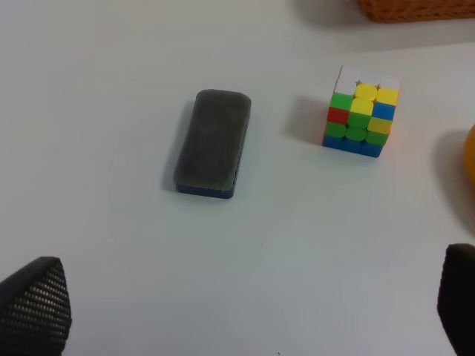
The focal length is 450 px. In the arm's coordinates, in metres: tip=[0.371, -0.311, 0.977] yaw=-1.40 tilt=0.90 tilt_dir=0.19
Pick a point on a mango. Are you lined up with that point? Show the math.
Mango: pixel (471, 152)
Spot straight below the gripper: below the image
Gap right in the image ≈ 0.149 m
Gap up in the image ≈ 0.130 m
Image right, in the arm's axes = (cos(yaw), sin(yaw)) = (cos(-1.40), sin(-1.40)) = (0.170, -0.985)
Image up, in the arm's axes = (-sin(yaw), cos(yaw)) = (0.985, 0.170)
Move = gap right * image right + gap up * image up = 0.149 * (0.170, -0.985) + 0.130 * (0.985, 0.170) = (0.153, -0.125) m
Target = tip + move = (0.371, -0.311) + (0.153, -0.125) = (0.524, -0.436) m
Length of the move = sqrt(0.153^2 + (-0.125)^2) = 0.198 m
Lined up (within 0.02 m)? 0.198 >= 0.02, so no
